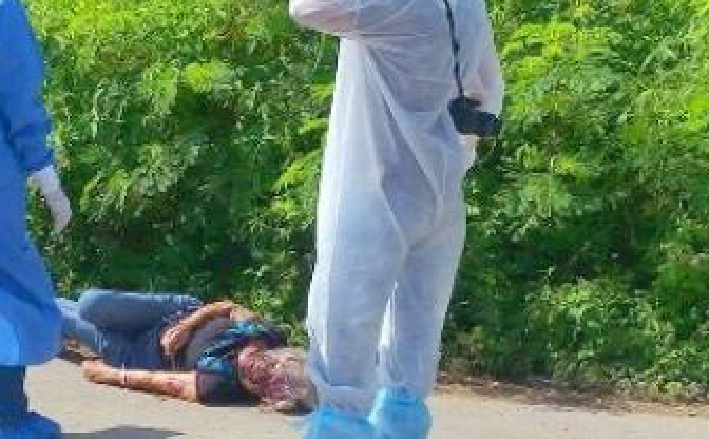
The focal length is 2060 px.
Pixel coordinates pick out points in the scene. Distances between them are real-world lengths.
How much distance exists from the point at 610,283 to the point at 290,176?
4.41 ft

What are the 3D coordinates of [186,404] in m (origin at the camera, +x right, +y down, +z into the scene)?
(-0.61, 0.68, 7.52)

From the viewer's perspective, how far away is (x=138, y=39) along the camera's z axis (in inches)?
357

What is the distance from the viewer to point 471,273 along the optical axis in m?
8.16

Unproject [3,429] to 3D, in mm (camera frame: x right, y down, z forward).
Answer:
(-1169, 699, 6804)

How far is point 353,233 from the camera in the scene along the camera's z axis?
6307 mm

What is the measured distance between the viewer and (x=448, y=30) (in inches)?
249

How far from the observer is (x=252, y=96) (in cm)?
876

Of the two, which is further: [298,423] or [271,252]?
[271,252]

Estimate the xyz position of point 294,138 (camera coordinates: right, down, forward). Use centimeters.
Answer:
(-25, -34, 867)

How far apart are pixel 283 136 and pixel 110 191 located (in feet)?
2.53

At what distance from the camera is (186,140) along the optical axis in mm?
8796

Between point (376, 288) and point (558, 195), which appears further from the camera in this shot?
point (558, 195)

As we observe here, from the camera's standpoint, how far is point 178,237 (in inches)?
352

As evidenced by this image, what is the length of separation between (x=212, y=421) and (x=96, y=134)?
6.65 ft

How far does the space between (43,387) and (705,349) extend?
98.6 inches

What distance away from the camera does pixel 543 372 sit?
26.1 feet

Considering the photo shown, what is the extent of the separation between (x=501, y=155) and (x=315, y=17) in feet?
7.77

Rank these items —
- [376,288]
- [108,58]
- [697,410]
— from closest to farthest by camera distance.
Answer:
[376,288] → [697,410] → [108,58]

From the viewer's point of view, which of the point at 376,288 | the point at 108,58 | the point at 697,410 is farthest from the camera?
the point at 108,58

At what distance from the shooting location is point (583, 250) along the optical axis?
8.37 meters

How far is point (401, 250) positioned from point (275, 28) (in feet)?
9.15

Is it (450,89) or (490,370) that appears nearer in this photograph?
(450,89)
